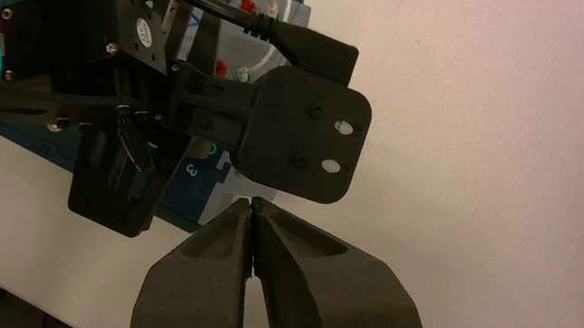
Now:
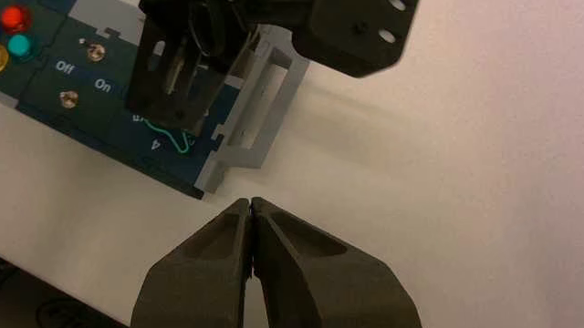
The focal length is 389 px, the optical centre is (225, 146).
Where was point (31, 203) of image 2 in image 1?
[24, 227]
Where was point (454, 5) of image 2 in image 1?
out of view
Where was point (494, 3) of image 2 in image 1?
out of view
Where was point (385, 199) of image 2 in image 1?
[414, 223]
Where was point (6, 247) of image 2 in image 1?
[0, 274]
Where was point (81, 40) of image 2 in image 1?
hidden
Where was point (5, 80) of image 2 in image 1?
out of view
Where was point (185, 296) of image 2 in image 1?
on the gripper
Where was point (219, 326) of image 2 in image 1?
on the gripper
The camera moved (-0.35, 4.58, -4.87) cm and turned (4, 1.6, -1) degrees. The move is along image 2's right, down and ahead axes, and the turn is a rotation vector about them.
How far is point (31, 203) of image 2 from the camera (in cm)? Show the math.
In image 1: (24, 227)
Lens distortion: small
With the camera's turn undone = (24, 227) rotated by (-4, -1.6, 1) degrees = (5, 254)
Shift in y = 254 − 203 = 51 px
Pixels from centre = 254 − 146 = 108 px
Depth = (focal length × move down − pixels from centre × move ahead) ÷ shift = (389 × 4.58 − 108 × (-4.87)) ÷ 51 = (1781.62 − (-525.96)) ÷ 51 = 2307.58 ÷ 51 = 45.2 cm
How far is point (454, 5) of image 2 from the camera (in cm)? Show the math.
In image 1: out of view, so can't triangulate
Estimated depth ≈ 44.5 cm
